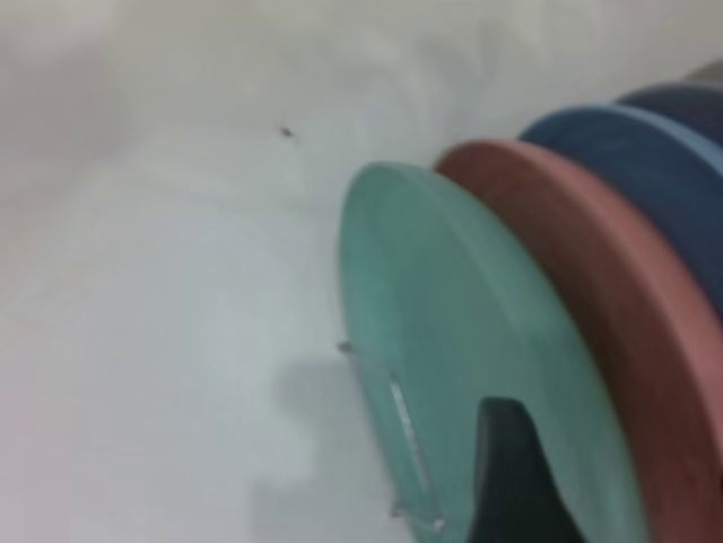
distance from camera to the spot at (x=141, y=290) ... 34.4 centimeters
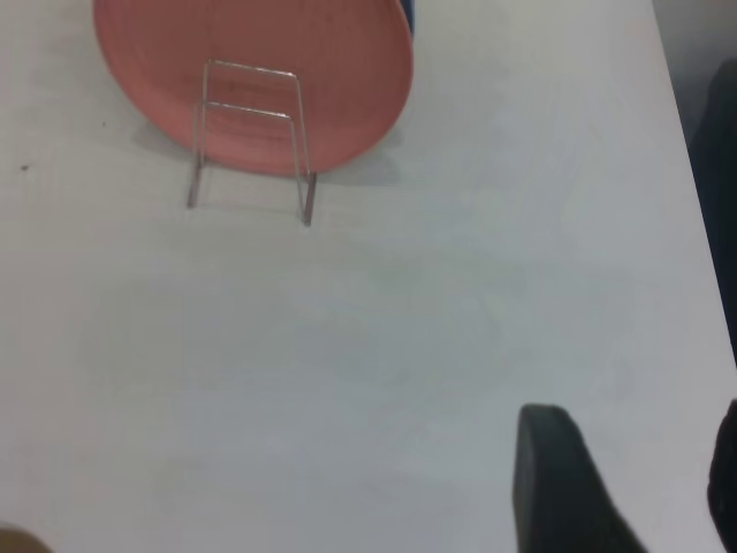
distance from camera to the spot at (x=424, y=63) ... 61.3 centimeters
